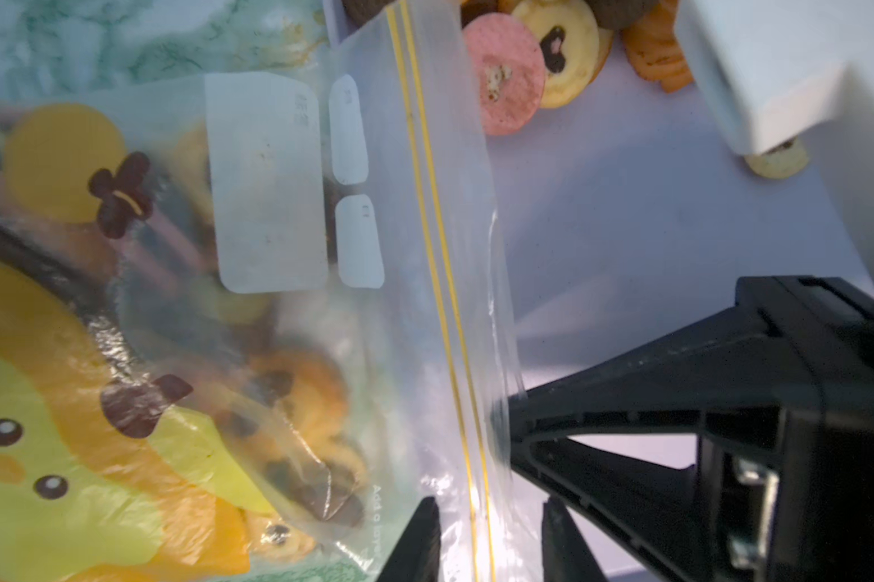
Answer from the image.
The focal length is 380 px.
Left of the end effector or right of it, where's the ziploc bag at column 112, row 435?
Left
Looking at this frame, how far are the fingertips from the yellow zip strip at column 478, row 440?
2.0 cm
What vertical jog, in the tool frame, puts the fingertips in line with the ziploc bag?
0.2 cm up
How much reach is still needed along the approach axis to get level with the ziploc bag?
2.4 cm
